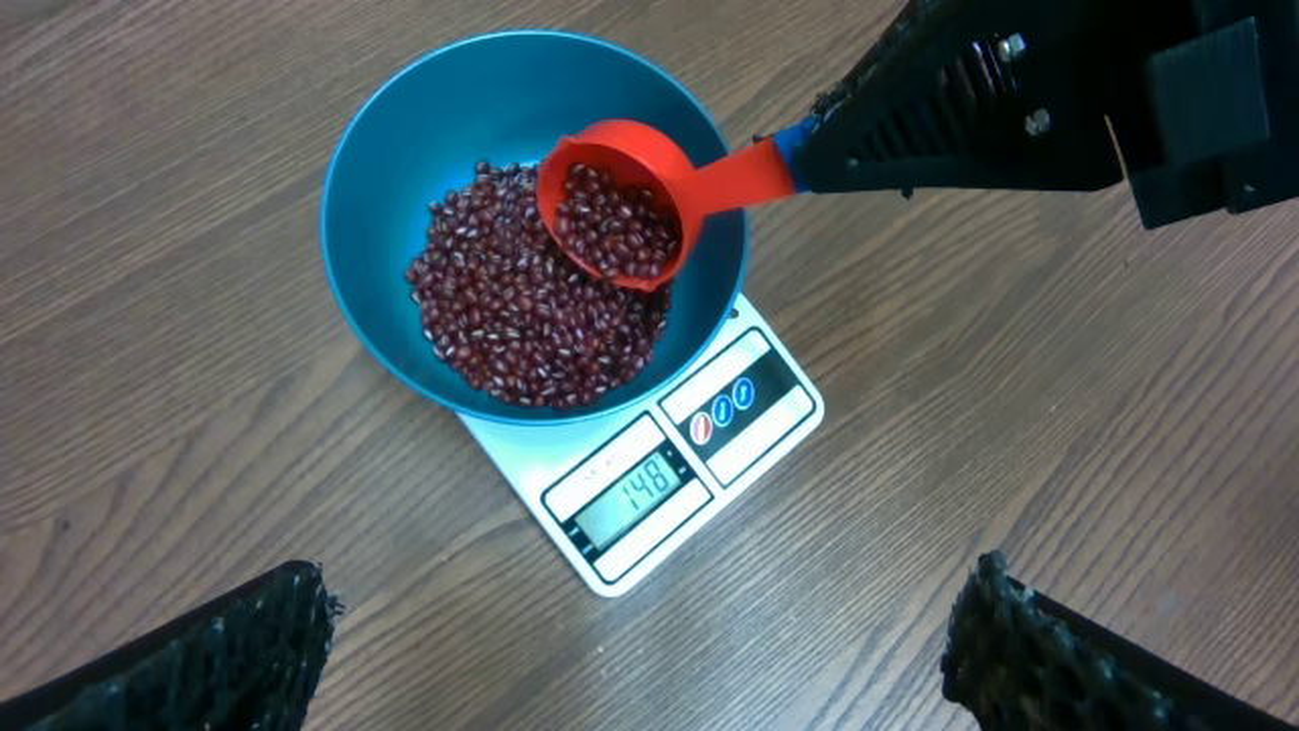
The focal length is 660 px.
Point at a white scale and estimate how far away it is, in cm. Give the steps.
Position in the image: (630, 476)
Edges: (532, 513), (771, 332)
Size in pixels = sqrt((771 - 532)**2 + (513 - 332)**2) = 300 px
Actual size ~ 15.2 cm
Distance = focal length * actual size / size in pixels = 660 * 15.2 / 300 = 33.4 cm
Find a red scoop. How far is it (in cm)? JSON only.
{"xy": [620, 145], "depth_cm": 22.6}
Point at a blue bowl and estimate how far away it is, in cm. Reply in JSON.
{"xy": [508, 90], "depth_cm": 29.8}
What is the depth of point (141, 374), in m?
0.325
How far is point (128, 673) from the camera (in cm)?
6.2
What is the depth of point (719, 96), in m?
0.401
